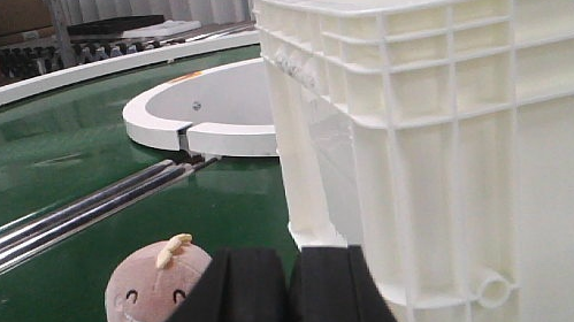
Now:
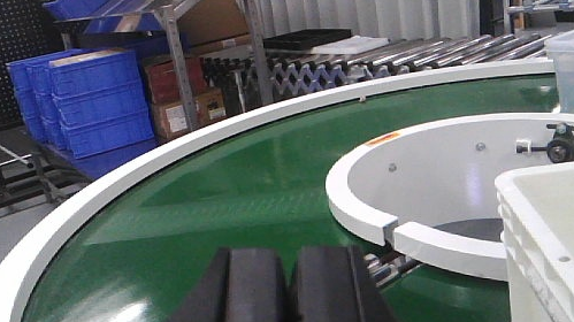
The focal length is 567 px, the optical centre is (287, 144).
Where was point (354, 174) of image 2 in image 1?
[154, 103]
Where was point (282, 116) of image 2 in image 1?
[87, 78]
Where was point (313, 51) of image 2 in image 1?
[124, 35]
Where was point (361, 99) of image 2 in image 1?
[169, 61]
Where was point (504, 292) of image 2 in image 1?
hidden
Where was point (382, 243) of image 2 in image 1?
[177, 148]
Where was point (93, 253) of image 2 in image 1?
out of view
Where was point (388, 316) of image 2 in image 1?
on the gripper
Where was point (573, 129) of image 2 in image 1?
hidden
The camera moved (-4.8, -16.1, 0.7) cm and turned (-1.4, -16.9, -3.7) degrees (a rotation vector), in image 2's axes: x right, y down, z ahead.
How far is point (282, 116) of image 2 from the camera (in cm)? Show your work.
In image 1: (87, 78)
Lens distortion: small
Without the rotation = (87, 78) rotated by (1.4, 16.9, 3.7) degrees = (266, 61)
Shift in y = 61 - 116 = -55 px
Pixels from centre = 61 - 144 = -83 px
Depth = (focal length * move down - pixels from centre * move ahead) / shift = (567 * (-16.1) - (-83) * 0.7) / (-55) = (-9128.7 - (-58.1)) / (-55) = -9070.6 / (-55) = 164.9 cm
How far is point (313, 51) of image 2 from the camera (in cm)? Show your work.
In image 1: (124, 35)
Lens distortion: small
Without the rotation = (124, 35) rotated by (1.4, 16.9, 3.7) degrees = (303, 20)
Shift in y = 20 - 51 = -31 px
Pixels from centre = 20 - 144 = -124 px
Depth = (focal length * move down - pixels from centre * move ahead) / shift = (567 * (-16.1) - (-124) * 0.7) / (-31) = (-9128.7 - (-86.8)) / (-31) = -9041.9 / (-31) = 291.7 cm
